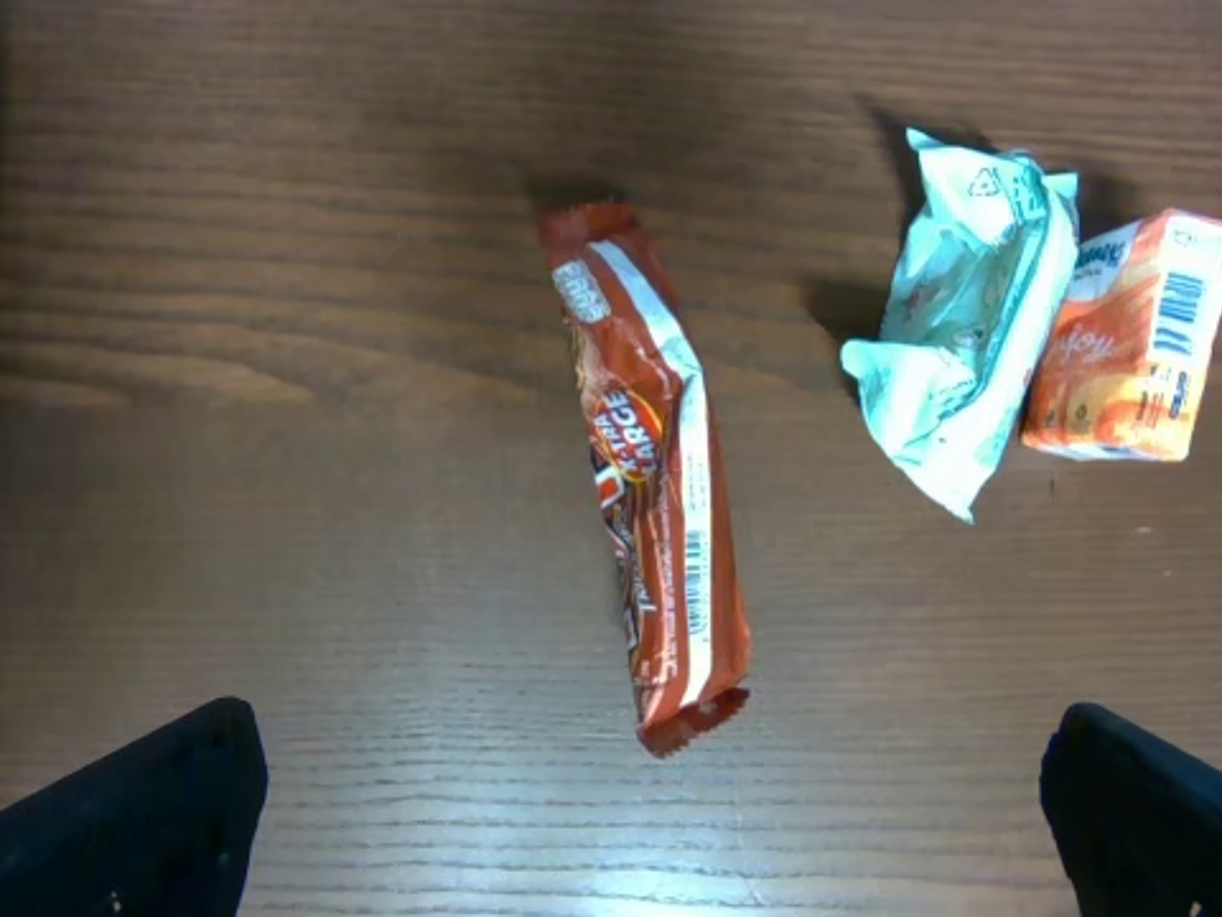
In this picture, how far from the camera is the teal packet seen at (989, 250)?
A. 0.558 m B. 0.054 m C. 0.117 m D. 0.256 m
D
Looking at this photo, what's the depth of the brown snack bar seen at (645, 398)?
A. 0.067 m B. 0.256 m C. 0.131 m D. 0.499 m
B
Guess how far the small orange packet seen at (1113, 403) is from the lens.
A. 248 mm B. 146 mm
A
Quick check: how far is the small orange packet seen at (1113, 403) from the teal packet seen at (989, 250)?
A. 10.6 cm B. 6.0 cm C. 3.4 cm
B
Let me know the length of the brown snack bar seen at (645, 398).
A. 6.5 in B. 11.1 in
A
